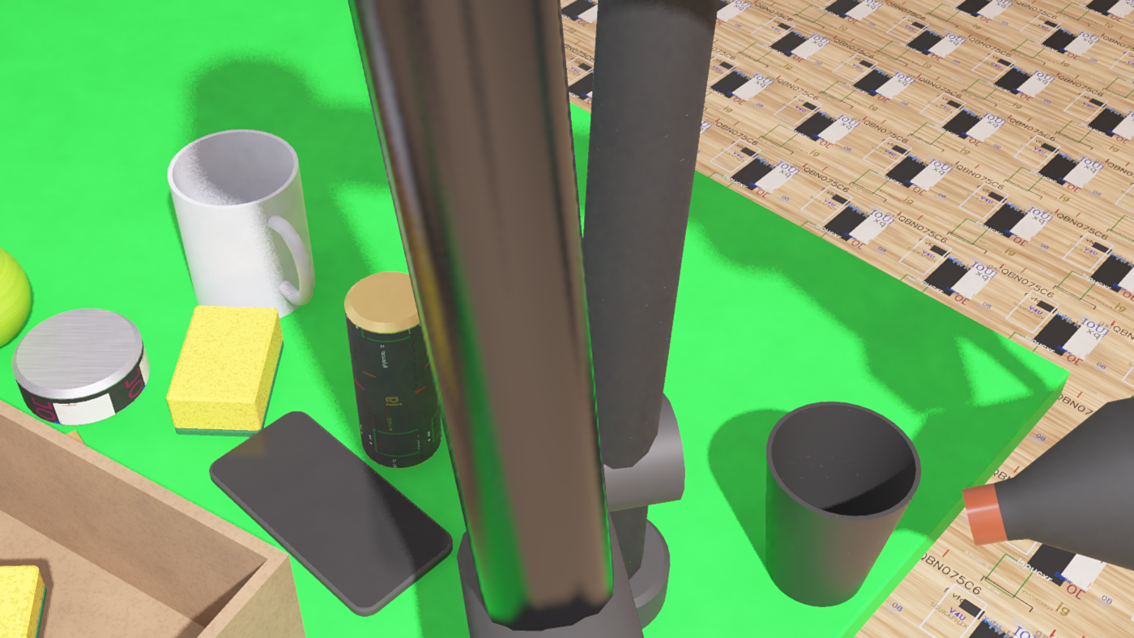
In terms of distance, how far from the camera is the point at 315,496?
0.845m

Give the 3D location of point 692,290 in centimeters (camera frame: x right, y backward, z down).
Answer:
(9.5, -100.4, -2.2)

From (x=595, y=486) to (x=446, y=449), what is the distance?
1.247 feet

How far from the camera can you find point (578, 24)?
267.9 cm

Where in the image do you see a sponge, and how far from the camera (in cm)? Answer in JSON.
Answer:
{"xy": [226, 372], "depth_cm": 88.1}

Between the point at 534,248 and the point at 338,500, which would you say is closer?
the point at 534,248

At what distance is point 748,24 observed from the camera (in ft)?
8.840

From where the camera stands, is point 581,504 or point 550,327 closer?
point 550,327

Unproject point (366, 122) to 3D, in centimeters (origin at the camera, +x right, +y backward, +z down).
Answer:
(-17.3, -114.6, -16.9)

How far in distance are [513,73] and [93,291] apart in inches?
27.90

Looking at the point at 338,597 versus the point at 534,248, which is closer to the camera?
the point at 534,248

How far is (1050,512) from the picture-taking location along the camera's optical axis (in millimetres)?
651

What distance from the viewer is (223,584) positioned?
72.7 cm

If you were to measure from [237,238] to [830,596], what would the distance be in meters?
0.457

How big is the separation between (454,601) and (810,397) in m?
0.293

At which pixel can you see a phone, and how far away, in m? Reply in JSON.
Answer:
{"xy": [331, 512], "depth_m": 0.837}

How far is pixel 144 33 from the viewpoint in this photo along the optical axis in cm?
123.7

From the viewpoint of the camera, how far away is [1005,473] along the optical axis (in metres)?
1.869

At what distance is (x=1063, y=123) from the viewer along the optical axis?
247.6 cm
